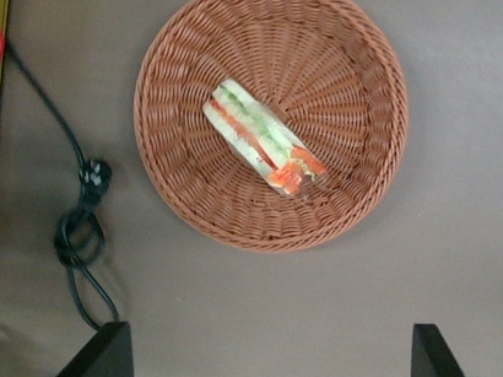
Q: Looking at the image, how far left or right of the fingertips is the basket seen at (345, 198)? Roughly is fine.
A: 2 inches right
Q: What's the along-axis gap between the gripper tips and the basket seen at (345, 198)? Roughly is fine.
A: 15 inches
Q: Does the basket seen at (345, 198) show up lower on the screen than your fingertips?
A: no
